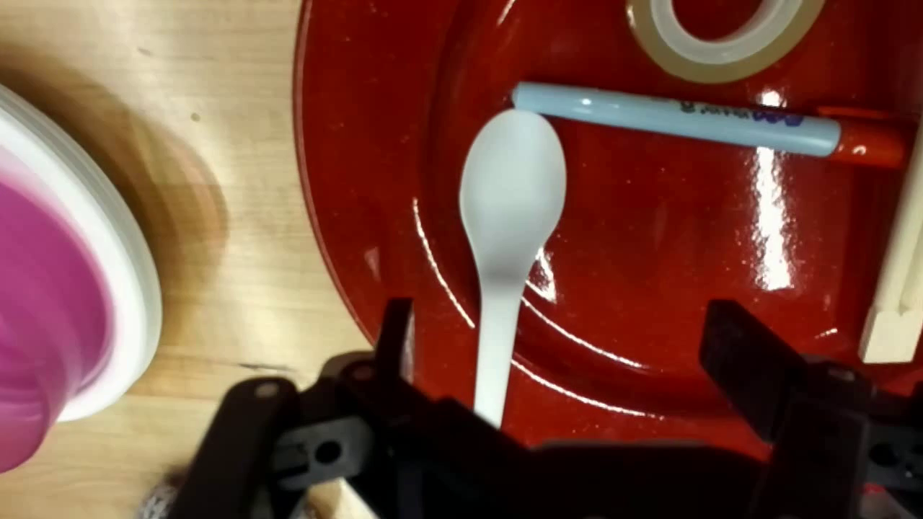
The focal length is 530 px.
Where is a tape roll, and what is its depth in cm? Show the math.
Location: (722, 60)
Opposite edges: (638, 41), (797, 41)
Span in pixels = 797 - 638 = 159 px
Actual span: about 4.1 cm
Depth = focal length * actual span / span in pixels = 530 * 4.1 / 159 = 13.7 cm
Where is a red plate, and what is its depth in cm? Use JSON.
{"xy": [703, 220], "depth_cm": 17.1}
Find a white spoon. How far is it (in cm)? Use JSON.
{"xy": [514, 179], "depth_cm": 16.7}
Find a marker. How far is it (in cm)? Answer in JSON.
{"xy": [854, 141], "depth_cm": 14.8}
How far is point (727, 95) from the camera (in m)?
0.153
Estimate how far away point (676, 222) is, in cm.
17.3
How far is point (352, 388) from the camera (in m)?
0.108
